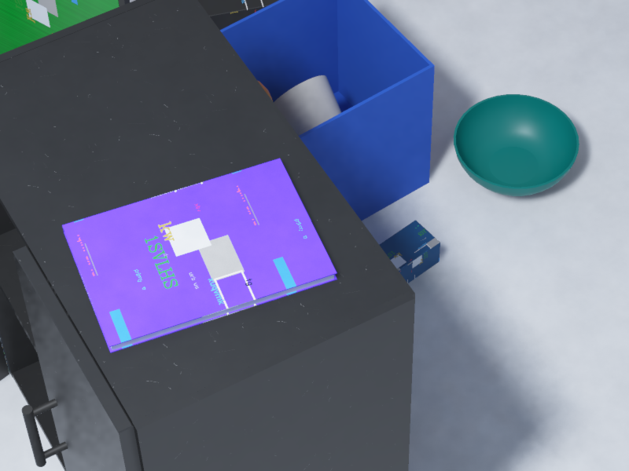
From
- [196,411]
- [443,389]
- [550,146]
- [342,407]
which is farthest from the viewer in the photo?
[550,146]

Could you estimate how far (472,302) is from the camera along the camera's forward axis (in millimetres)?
2269

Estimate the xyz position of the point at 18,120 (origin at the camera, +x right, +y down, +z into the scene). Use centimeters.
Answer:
(-28.5, -11.1, 178.3)

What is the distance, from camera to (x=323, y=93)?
90.42 inches

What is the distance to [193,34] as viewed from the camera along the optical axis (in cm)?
184.9

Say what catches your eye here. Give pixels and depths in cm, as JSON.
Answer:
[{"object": "book", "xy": [197, 254], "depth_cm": 166.6}]

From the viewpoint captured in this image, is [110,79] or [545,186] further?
[545,186]

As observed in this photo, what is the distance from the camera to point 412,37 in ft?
8.352

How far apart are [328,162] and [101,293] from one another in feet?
2.054

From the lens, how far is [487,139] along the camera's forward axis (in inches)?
95.12

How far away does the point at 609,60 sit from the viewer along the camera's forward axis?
2.511 m

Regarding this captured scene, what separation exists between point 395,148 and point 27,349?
1.672ft

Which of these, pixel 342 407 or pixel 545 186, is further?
pixel 545 186

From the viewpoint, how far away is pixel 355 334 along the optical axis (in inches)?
64.41

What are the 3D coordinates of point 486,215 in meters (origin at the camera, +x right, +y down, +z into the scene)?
(0.218, -0.025, 2.352)

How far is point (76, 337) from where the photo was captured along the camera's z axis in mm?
1626

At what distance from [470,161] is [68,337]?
0.888m

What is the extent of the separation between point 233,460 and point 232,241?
19.9 cm
